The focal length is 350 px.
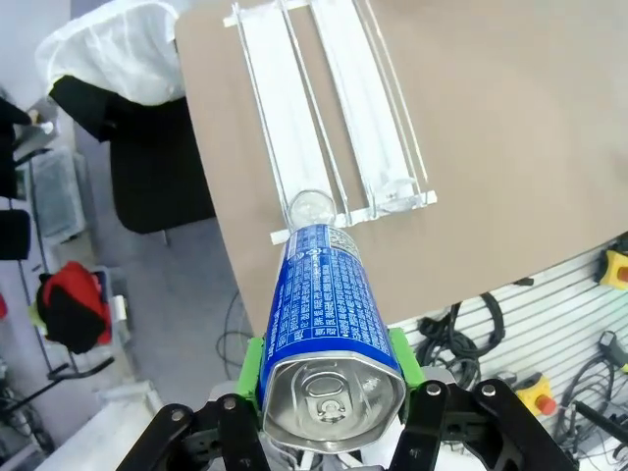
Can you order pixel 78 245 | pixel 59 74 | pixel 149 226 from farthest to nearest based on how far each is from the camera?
pixel 78 245
pixel 149 226
pixel 59 74

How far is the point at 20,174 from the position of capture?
122.4 centimetres

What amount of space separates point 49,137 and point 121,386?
1.307m

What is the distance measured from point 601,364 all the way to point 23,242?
6.325 ft

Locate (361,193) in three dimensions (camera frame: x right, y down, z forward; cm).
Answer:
(5.8, -8.6, 50.0)

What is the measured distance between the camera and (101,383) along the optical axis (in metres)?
1.477

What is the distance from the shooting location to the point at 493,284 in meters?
0.517

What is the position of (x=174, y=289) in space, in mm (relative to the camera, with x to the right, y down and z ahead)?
(-632, 156, 1433)

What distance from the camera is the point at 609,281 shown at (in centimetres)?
60.6

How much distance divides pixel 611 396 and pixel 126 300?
6.087ft

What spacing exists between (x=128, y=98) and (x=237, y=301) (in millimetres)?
912

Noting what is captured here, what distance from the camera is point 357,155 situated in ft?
1.614

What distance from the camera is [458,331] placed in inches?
26.25

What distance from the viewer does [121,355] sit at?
1.462 meters

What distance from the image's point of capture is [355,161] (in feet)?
1.629

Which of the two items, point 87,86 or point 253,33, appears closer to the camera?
point 253,33

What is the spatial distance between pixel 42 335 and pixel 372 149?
180.4 cm

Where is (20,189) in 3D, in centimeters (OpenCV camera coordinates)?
(-143.3, -30.3, 123.7)

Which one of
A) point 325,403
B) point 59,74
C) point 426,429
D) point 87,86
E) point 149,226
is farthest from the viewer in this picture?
point 149,226

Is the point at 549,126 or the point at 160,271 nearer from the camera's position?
the point at 549,126

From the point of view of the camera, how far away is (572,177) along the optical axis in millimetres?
502

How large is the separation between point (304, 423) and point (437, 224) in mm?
447

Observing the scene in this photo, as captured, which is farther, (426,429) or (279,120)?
(279,120)
